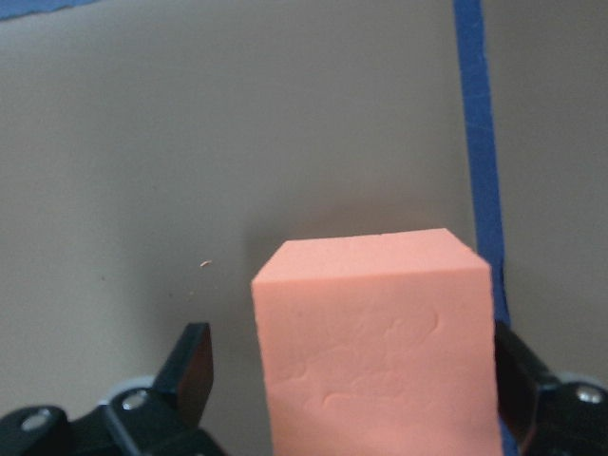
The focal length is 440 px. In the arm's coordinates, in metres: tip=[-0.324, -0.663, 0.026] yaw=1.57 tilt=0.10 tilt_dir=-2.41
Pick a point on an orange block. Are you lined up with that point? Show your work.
Orange block: pixel (376, 323)
Going straight down, the gripper lands at: (343, 334)
Error right in the picture ≈ 0.009 m
Error up in the picture ≈ 0.019 m
Picture right, in the arm's axes = (cos(yaw), sin(yaw)) = (cos(1.57), sin(1.57)) = (0.001, 1.000)
Picture up, in the arm's axes = (-sin(yaw), cos(yaw)) = (-1.000, 0.001)
Move = error right * picture right + error up * picture up = 0.009 * (0.001, 1.000) + 0.019 * (-1.000, 0.001) = (-0.019, 0.009) m
Target = tip + move = (-0.324, -0.663) + (-0.019, 0.009) = (-0.343, -0.654) m
Length of the move = sqrt((-0.019)^2 + 0.009^2) = 0.021 m
Lined up (within 0.02 m)? 0.021 >= 0.02, so no
